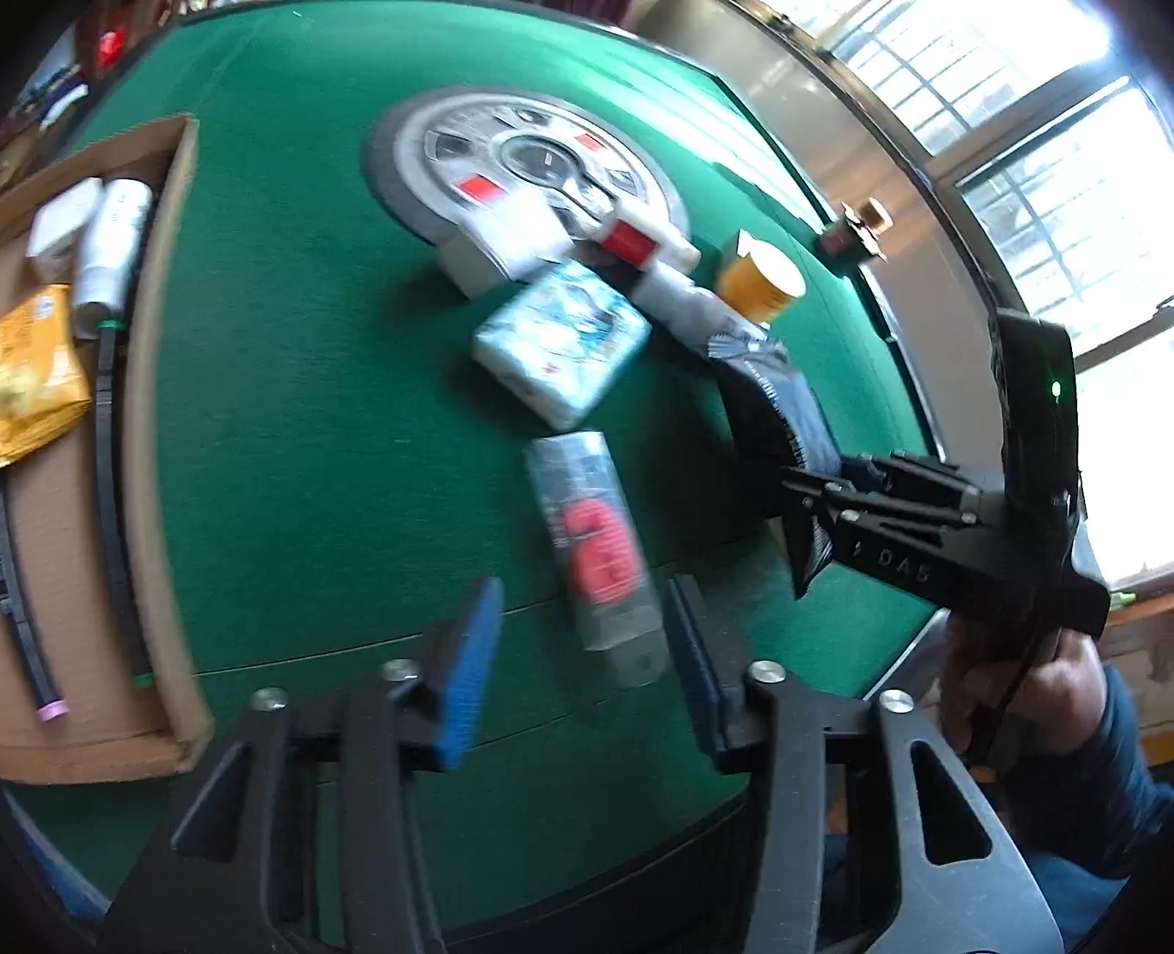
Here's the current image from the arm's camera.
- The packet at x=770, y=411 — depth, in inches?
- That's 7.6 inches.
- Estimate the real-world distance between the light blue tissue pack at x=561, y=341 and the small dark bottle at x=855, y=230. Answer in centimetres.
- Straight line: 37.7 centimetres.
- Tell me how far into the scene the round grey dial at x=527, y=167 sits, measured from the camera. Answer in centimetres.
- Looks like 24.0 centimetres.
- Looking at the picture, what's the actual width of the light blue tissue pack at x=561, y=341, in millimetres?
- Close to 59 millimetres.
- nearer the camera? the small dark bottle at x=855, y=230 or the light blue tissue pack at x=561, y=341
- The light blue tissue pack is in front.
